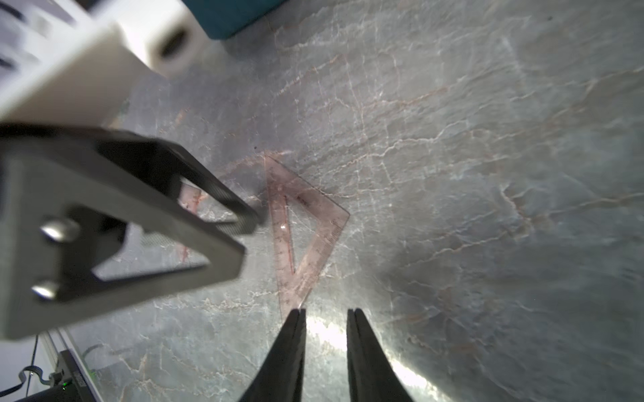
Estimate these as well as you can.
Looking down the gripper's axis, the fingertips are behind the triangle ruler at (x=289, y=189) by 86 mm.
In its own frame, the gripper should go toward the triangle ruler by 26 mm to the left and 19 mm up.
